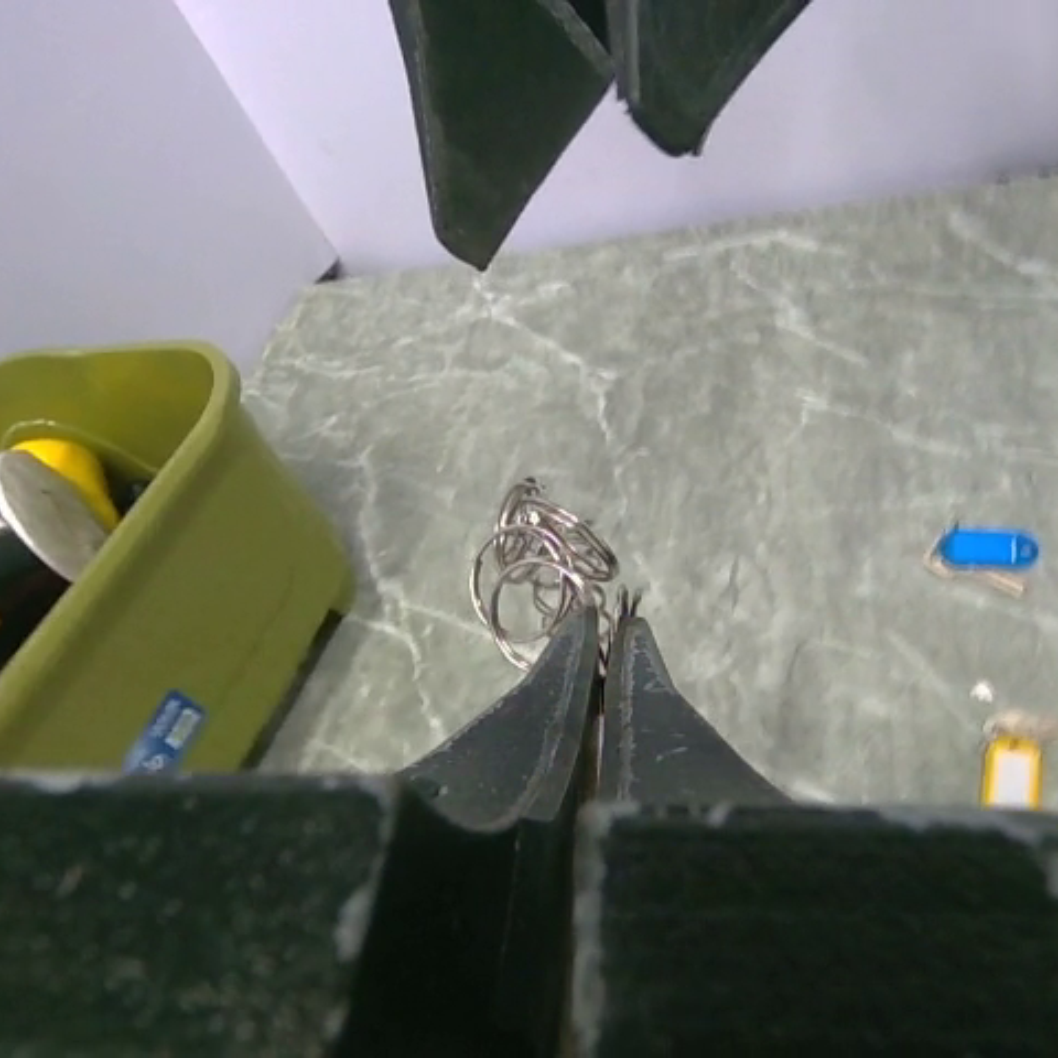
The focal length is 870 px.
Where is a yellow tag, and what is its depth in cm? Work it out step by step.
Position in the image: (1010, 759)
Edges: (983, 770), (1042, 774)
Apparent size = √((1042 - 983)² + (774 - 770)²) = 59 px
Real size ≈ 2.4 cm
Distance = focal length × real size / apparent size = 870 × 2.4 / 59 = 35.4 cm
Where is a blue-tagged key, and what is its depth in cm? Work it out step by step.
Position in the image: (970, 549)
Edges: (937, 546), (1039, 550)
Apparent size = √((1039 - 937)² + (550 - 546)²) = 102 px
Real size ≈ 4.9 cm
Distance = focal length × real size / apparent size = 870 × 4.9 / 102 = 41.8 cm
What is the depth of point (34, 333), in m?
0.615
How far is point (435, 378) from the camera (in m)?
0.692
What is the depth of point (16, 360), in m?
0.537
